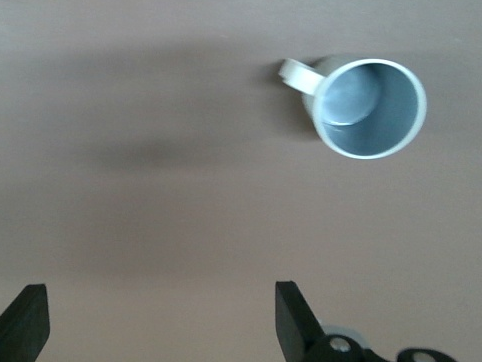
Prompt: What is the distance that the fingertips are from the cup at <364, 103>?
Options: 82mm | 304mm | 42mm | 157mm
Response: 304mm

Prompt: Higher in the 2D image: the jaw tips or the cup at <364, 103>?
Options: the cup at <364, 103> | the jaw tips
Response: the cup at <364, 103>

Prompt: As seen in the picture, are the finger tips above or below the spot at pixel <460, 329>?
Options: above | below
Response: above

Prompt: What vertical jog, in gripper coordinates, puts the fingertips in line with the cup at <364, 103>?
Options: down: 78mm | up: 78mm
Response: up: 78mm

